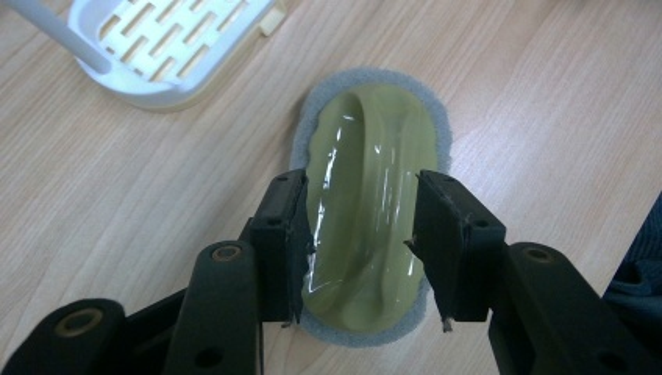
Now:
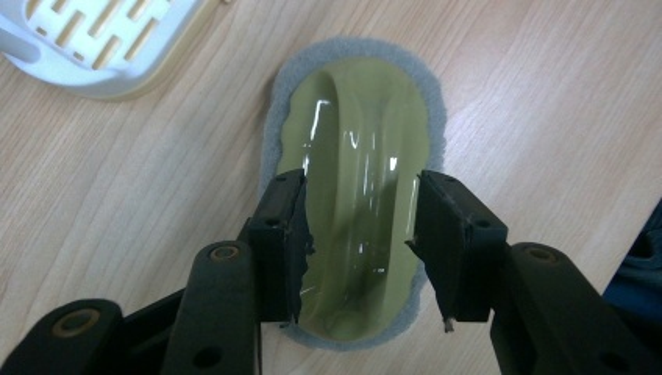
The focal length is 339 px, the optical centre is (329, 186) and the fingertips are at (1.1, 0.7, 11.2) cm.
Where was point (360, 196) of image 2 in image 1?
[379, 205]
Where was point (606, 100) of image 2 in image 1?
[590, 134]
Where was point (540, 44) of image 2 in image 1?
[532, 84]
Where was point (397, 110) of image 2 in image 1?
[411, 129]
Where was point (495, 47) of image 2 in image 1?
[493, 85]
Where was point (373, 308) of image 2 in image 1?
[384, 306]
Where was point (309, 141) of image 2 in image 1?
[334, 152]
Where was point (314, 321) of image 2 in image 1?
[331, 314]
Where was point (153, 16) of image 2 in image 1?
[205, 43]
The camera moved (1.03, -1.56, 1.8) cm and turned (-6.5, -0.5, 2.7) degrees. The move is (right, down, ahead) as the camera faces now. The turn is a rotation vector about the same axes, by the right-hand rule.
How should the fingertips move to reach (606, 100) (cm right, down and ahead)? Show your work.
In image 1: (590, 134)
Lens distortion: small
With the camera's turn undone = (590, 134) rotated by (6.5, 0.5, -2.7) degrees = (598, 80)
Shift in y = 80 − 100 = -20 px
Pixels from centre = 80 − 186 = -106 px
Depth = (focal length × move down − pixels from centre × move ahead) / shift = (339 × (-1.56) − (-106) × 1.8) / (-20) = (-528.84 − (-190.8)) / (-20) = -338.04 / (-20) = 16.9 cm
Right of the camera ≈ 14.0 cm
Down from the camera ≈ -4.3 cm
From the fingertips = (right, down, depth) − fingertips = (14.0, -4.3, 16.9) − (1.1, 0.7, 11.2) = (12.9, -5.0, 5.7) cm
Would closing now pinch that exact spot? no
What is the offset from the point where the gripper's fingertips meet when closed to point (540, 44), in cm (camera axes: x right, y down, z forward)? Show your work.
In image 1: (532, 84)
Lens distortion: small
With the camera's turn undone = (532, 84) rotated by (6.5, 0.5, -2.7) degrees = (539, 29)
Shift in y = 29 − 44 = -15 px
Pixels from centre = 29 − 186 = -157 px
Depth = (focal length × move down − pixels from centre × move ahead) / shift = (339 × (-1.56) − (-157) × 1.8) / (-15) = (-528.84 − (-282.6)) / (-15) = -246.24 / (-15) = 16.4 cm
Right of the camera ≈ 10.4 cm
Down from the camera ≈ -7.0 cm
From the fingertips = (right, down, depth) − fingertips = (10.4, -7.0, 16.4) − (1.1, 0.7, 11.2) = (9.3, -7.7, 5.2) cm
Would closing now pinch that exact spot? no
